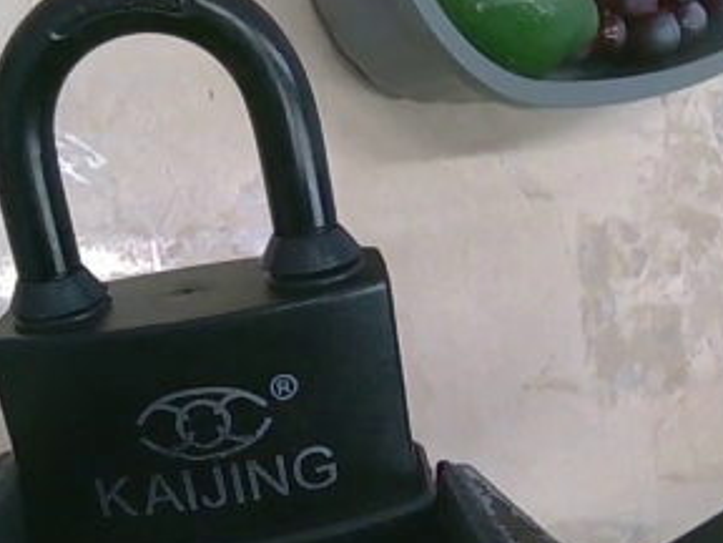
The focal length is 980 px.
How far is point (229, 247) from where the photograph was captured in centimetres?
31.5

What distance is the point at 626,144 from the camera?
459 mm

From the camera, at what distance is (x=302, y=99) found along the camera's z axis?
119 mm

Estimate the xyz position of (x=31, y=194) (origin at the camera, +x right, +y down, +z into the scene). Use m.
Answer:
(-0.041, -0.009, 0.119)

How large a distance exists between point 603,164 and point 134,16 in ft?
1.17

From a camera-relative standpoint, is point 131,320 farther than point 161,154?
No

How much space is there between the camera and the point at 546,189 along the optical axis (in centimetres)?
41.8

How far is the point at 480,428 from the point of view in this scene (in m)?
0.38

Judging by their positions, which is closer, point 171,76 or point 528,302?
point 171,76

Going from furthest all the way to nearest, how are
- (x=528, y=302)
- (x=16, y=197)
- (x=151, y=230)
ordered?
(x=528, y=302), (x=151, y=230), (x=16, y=197)

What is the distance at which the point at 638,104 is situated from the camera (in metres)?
0.47

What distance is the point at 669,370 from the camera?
45.8 centimetres

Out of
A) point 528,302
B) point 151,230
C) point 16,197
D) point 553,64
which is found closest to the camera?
point 16,197

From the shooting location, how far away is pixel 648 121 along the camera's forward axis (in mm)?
471

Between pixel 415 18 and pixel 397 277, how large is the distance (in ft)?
0.33

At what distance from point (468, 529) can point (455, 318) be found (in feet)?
0.84

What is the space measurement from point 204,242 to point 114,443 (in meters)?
0.19

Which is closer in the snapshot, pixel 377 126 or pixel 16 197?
pixel 16 197

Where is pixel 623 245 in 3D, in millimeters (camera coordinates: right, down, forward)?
(117, -11, 448)

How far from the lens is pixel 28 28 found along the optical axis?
0.378ft

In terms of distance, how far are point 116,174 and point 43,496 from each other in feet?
0.60

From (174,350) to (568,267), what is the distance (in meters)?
0.32

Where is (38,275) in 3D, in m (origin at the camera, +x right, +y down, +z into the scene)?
(-0.041, 0.000, 0.121)
